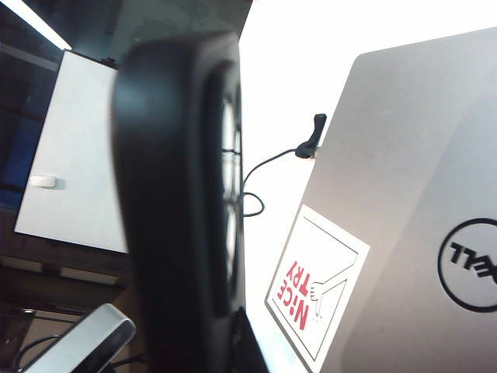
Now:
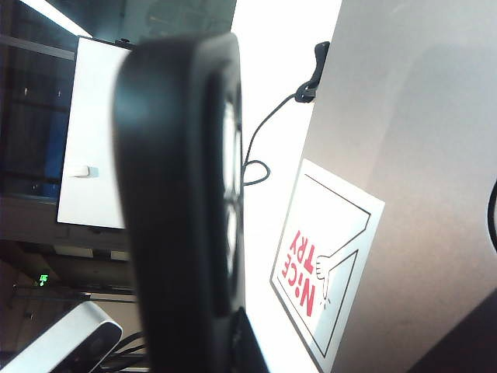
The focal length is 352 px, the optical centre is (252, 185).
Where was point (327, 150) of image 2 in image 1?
[324, 201]
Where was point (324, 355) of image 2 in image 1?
[314, 359]
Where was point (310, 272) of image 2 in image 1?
[304, 295]
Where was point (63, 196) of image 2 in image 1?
[24, 206]
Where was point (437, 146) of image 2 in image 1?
[409, 212]
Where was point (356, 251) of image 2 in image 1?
[345, 280]
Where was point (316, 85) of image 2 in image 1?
[314, 147]
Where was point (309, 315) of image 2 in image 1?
[302, 329]
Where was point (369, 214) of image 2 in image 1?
[357, 253]
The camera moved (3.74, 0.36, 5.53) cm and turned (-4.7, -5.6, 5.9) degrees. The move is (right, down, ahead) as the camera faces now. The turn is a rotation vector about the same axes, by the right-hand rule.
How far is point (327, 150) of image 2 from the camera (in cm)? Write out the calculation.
Same point in image 1: (324, 201)
Lens distortion: small
Corrected for the turn = (324, 201) rotated by (4.7, 5.6, -5.9) degrees = (361, 163)
Parallax in x = 361 - 327 = 34 px
Pixels from centre = 361 - 252 = 109 px
Depth = (focal length * move right - pixels from centre * move ahead) / parallax = (352 * 3.74 - 109 * 5.53) / 34 = (1316.48 - 602.77) / 34 = 713.71 / 34 = 21.0 cm
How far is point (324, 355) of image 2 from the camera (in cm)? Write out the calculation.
Same point in image 1: (314, 359)
Lens distortion: small
Corrected for the turn = (314, 359) rotated by (4.7, 5.6, -5.9) degrees = (363, 319)
Parallax in x = 363 - 324 = 39 px
Pixels from centre = 363 - 252 = 111 px
Depth = (focal length * move right - pixels from centre * move ahead) / parallax = (352 * 3.74 - 111 * 5.53) / 39 = (1316.48 - 613.83) / 39 = 702.65 / 39 = 18.0 cm
